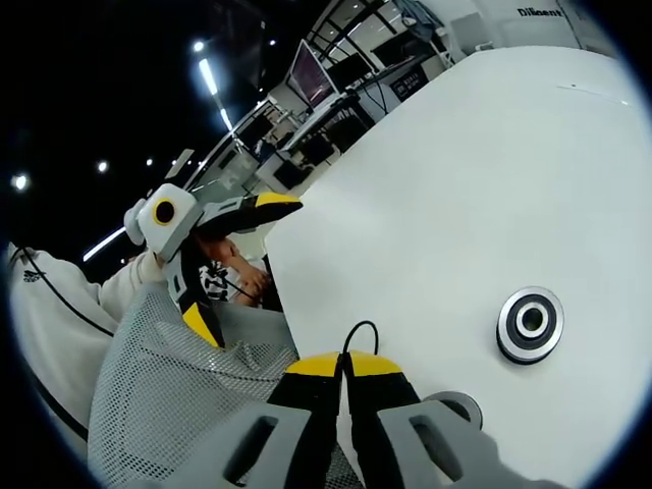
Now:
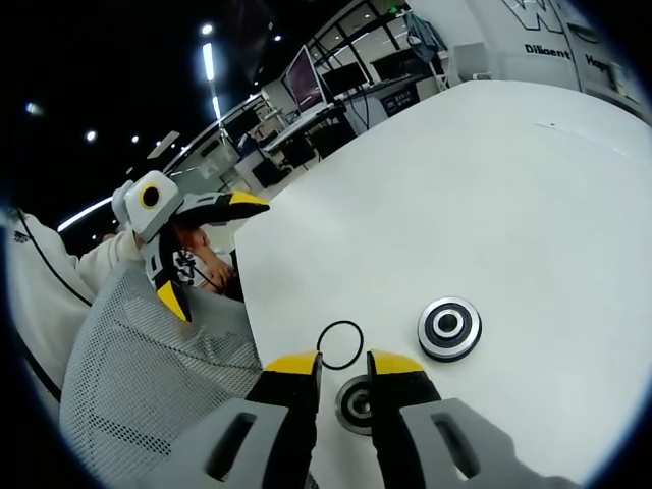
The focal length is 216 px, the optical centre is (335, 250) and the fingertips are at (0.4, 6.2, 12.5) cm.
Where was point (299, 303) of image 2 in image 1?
[346, 308]
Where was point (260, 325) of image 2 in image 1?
[303, 336]
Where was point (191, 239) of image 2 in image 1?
[217, 251]
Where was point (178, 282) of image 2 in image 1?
[206, 302]
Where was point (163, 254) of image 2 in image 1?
[186, 272]
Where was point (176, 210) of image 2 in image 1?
[197, 222]
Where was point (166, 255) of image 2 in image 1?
[190, 272]
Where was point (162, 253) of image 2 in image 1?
[185, 271]
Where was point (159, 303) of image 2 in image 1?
[186, 326]
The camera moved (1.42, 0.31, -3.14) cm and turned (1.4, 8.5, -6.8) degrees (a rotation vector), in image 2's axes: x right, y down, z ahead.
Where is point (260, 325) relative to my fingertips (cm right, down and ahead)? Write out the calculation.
Same point in image 1: (303, 336)
Lens distortion: too large to triangulate
Depth by eye ≈ 22.9 cm
Right of the camera ≈ -8.7 cm
Down from the camera ≈ 8.8 cm
From the fingertips = (right, down, depth) − fingertips = (-8.7, 8.8, 22.9) − (0.4, 6.2, 12.5) = (-9.1, 2.6, 10.4) cm
Between the fingers? no
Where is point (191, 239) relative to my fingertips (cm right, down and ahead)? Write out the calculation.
Same point in image 1: (217, 251)
Lens distortion: too large to triangulate
Depth by eye ≈ 24.3 cm
Right of the camera ≈ -19.4 cm
Down from the camera ≈ -1.4 cm
From the fingertips = (right, down, depth) − fingertips = (-19.4, -1.4, 24.3) − (0.4, 6.2, 12.5) = (-19.8, -7.6, 11.8) cm
Between the fingers? no
